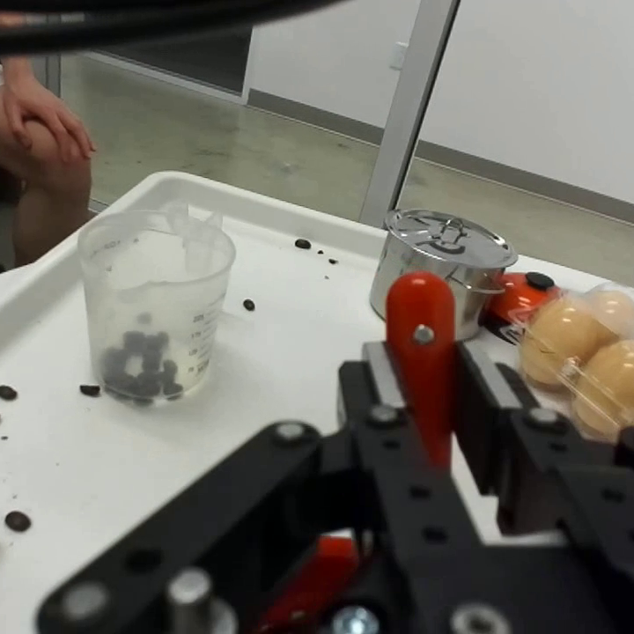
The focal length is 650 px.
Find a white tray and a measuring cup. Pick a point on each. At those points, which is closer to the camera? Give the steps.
White tray: pixel (162, 188), depth ≈ 55.3 cm
Measuring cup: pixel (152, 307), depth ≈ 31.8 cm
Compare the depths: 31.8 < 55.3
Closer: measuring cup
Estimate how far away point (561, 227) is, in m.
2.658
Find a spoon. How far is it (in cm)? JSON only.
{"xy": [422, 307], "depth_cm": 16.4}
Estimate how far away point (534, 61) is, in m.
2.663
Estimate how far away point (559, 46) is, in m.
2.611
